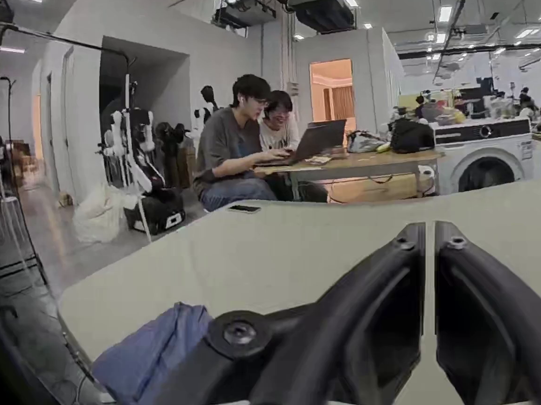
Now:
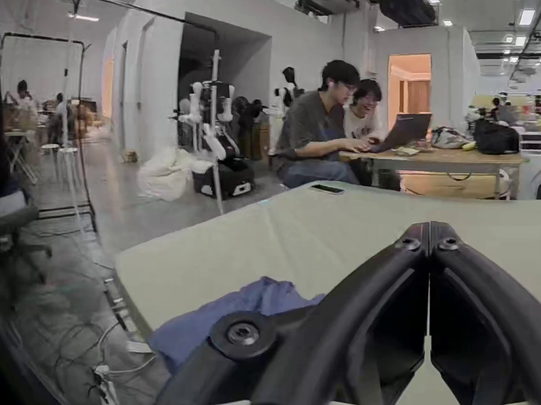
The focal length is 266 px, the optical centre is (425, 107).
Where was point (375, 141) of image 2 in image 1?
[289, 153]
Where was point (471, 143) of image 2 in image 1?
[386, 144]
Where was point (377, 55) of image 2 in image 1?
[297, 64]
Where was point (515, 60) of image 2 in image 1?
[438, 57]
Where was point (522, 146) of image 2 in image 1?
[437, 141]
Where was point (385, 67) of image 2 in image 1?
[306, 76]
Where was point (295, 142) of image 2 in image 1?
[211, 163]
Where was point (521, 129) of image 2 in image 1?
[435, 124]
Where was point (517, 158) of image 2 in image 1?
[433, 154]
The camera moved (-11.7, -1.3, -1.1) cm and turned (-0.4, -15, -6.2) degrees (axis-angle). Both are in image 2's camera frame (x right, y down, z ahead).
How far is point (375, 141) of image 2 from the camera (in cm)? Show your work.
Same point in image 1: (289, 153)
Lens distortion: too large to triangulate
Estimated depth ≈ 152.4 cm
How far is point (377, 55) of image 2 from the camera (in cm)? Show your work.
Same point in image 1: (297, 64)
Lens distortion: too large to triangulate
Estimated depth ≈ 669.4 cm
